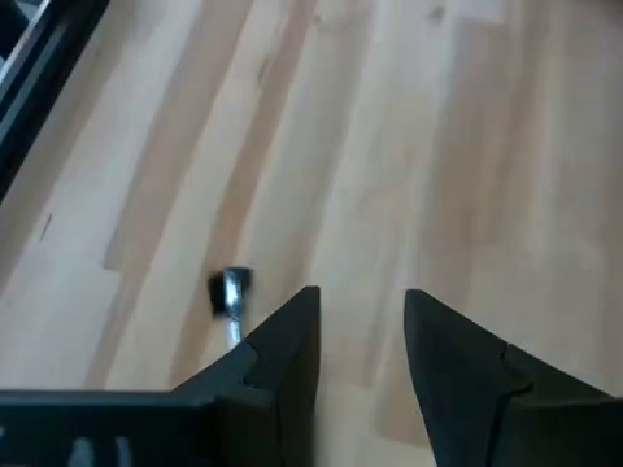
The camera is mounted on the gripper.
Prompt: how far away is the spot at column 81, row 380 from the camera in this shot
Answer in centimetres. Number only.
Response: 19.8

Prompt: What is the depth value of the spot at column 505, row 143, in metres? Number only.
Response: 0.236

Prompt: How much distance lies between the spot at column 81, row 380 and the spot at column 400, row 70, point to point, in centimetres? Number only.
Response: 23.6

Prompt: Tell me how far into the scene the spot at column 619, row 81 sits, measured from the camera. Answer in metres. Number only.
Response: 0.250

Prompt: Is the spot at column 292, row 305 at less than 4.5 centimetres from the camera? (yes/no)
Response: No

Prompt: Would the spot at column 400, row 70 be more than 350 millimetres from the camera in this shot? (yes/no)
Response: No

